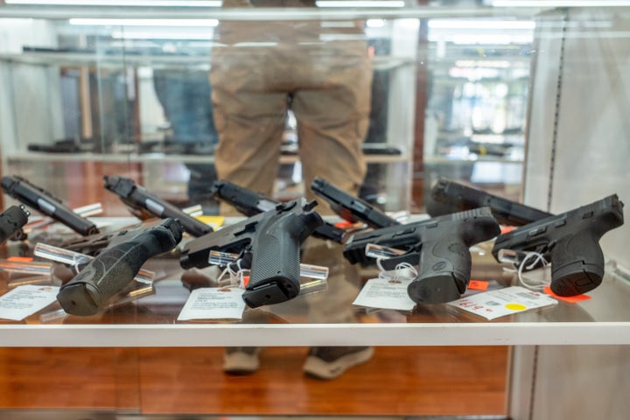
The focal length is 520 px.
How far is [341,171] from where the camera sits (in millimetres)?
1339

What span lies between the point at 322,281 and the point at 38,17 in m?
0.81

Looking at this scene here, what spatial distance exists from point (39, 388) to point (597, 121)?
1.36 m

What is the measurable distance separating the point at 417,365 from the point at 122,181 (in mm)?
931

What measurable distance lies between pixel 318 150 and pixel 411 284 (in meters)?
0.75

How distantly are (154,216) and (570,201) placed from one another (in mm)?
761

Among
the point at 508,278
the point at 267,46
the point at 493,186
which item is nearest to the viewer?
the point at 508,278

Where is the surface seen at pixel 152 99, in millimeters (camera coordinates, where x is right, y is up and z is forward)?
(-601, 410, 1941)

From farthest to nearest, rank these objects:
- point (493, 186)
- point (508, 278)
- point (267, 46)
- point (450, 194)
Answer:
point (493, 186) > point (267, 46) > point (450, 194) > point (508, 278)

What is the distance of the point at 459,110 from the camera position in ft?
6.42

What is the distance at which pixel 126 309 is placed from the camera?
670mm

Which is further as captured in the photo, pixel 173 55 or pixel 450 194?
pixel 173 55

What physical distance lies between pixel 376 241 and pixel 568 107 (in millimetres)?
508

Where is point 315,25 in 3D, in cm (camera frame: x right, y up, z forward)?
(0, 42, 120)

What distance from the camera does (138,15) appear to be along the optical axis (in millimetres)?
1079

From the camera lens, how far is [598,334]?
0.61 m

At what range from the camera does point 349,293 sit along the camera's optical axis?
73cm

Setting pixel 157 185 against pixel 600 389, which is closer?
pixel 600 389

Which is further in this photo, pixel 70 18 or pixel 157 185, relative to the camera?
pixel 157 185

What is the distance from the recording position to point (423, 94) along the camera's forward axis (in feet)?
6.68

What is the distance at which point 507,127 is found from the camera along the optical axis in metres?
1.82

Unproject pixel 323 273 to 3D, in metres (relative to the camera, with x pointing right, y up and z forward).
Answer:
(0.01, -0.09, 0.77)

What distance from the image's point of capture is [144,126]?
1988 mm
